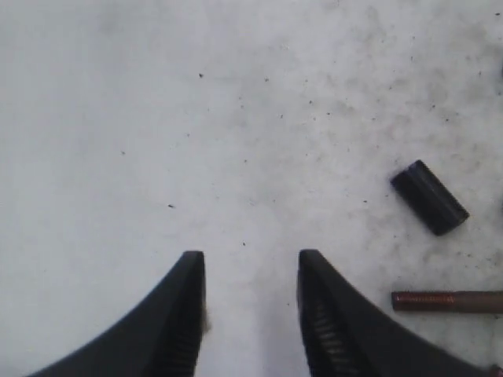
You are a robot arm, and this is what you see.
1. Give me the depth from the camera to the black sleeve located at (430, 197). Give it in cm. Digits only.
18
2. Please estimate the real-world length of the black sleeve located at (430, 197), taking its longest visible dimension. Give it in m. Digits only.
0.03
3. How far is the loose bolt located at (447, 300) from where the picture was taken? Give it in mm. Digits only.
177
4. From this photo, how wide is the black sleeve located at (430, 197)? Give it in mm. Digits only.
18
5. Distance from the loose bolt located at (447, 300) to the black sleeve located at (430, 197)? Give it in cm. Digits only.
5
